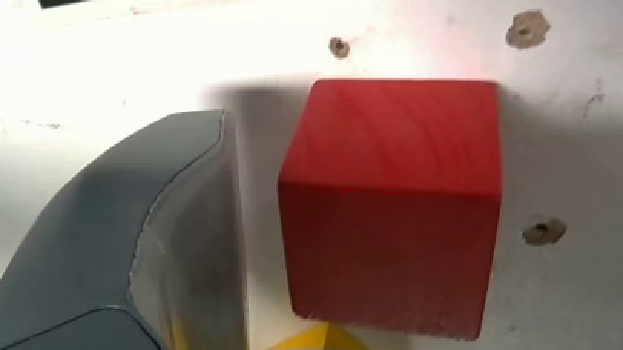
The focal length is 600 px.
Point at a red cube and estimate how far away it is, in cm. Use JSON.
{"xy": [393, 204], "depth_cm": 10.6}
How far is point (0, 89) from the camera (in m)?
0.18
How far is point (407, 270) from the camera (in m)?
0.11
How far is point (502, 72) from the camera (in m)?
0.13
